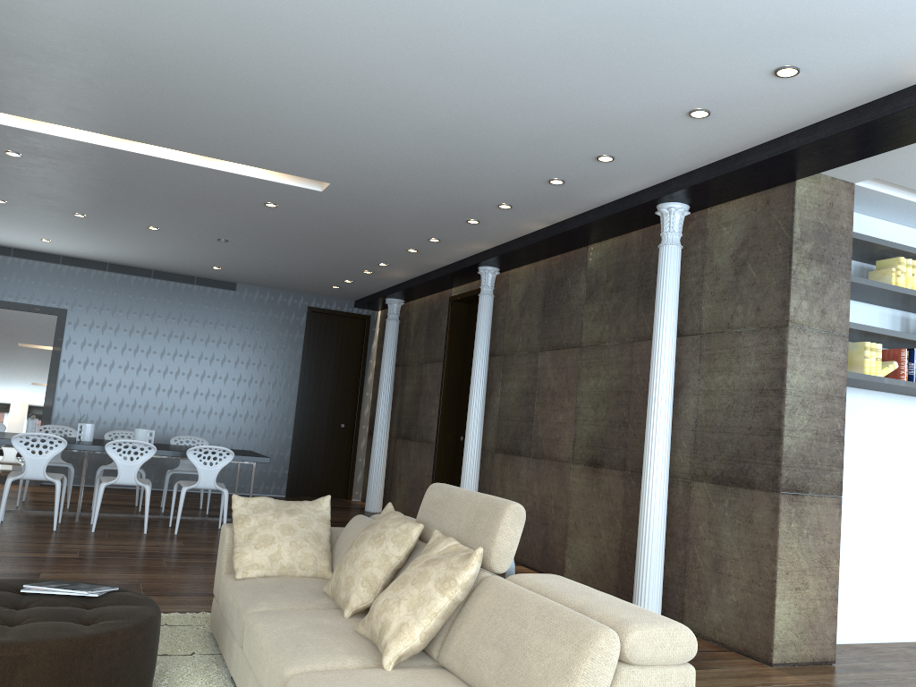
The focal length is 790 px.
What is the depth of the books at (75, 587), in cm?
335.5
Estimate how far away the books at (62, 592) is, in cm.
332.9
